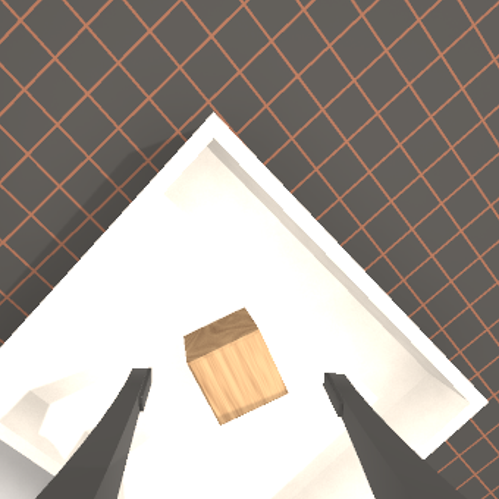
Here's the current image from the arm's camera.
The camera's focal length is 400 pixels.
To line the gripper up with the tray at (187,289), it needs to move 2.1 centimetres left.
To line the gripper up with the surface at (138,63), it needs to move 4.0 centimetres left.
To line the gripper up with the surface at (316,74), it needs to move 3.1 centimetres right.
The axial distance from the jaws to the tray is 2.5 centimetres.
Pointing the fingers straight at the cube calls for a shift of 0.2 centimetres left and 0.7 centimetres up.
